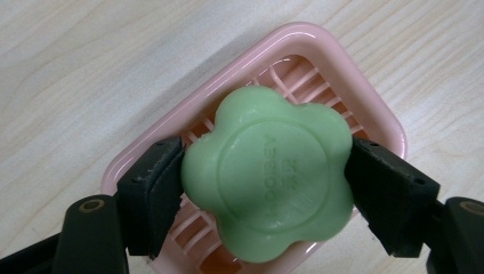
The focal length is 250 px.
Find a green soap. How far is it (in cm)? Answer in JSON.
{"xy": [263, 167], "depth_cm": 7.6}
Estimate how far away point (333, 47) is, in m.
0.107
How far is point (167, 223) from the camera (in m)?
0.077
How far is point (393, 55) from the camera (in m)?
0.142
